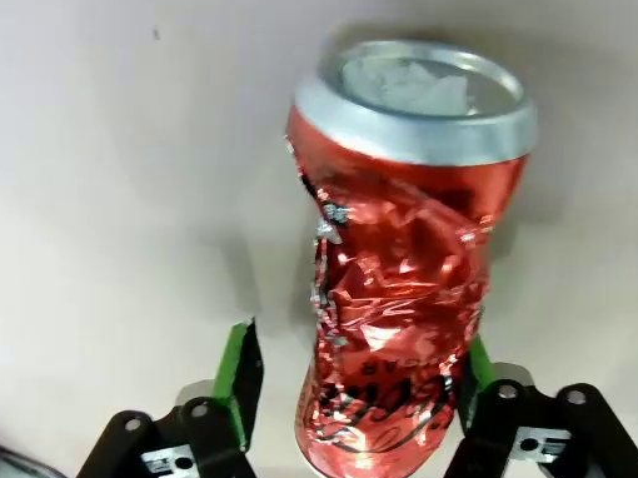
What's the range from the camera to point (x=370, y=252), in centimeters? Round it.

Roughly 9 centimeters.

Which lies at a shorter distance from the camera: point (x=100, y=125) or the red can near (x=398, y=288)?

The red can near (x=398, y=288) is closest.

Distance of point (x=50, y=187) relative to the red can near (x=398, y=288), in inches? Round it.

It's about 4 inches.

